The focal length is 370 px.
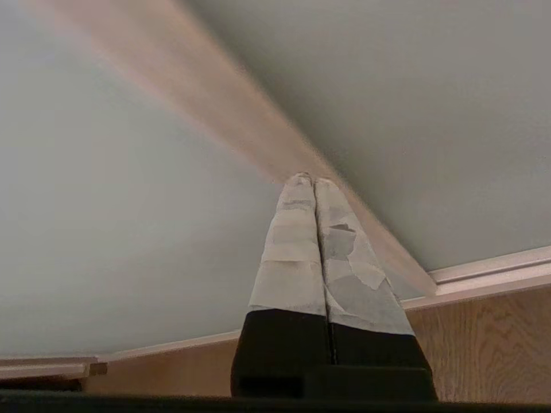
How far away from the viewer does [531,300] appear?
2.225 feet

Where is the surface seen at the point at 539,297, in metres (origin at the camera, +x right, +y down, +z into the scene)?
(0.491, 0.169, 0.673)

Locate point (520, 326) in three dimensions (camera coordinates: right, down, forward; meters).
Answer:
(0.453, 0.223, 0.672)

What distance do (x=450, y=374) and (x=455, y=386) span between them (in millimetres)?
22

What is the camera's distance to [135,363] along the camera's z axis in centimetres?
103.2

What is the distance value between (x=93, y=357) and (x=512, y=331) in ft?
3.353

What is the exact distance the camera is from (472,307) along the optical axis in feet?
2.346

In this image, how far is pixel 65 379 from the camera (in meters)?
1.078

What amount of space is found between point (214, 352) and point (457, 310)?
0.582m

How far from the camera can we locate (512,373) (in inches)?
25.74

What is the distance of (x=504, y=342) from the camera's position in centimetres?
67.4

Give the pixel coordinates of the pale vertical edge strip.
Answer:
(229,104)

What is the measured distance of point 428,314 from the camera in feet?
2.448

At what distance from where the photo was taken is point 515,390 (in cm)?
64.3
